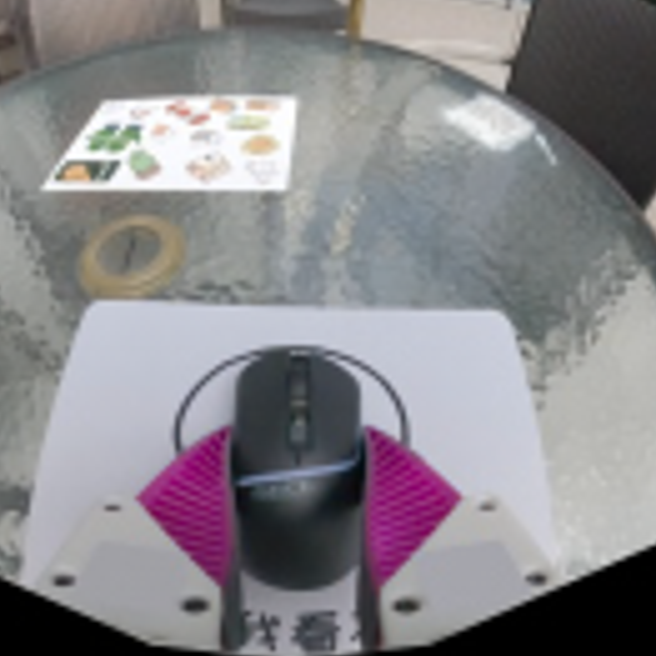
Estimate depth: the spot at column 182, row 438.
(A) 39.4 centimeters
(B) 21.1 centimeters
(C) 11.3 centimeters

(B)

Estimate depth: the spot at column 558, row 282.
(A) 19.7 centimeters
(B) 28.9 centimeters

(B)

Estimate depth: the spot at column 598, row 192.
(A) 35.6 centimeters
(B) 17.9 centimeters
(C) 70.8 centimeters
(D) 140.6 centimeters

(A)

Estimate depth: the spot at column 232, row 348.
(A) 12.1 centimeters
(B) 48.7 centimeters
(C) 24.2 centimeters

(C)

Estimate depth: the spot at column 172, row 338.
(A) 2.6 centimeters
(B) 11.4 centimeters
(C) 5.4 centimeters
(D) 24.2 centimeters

(D)

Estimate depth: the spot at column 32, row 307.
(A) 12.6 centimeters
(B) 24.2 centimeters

(B)

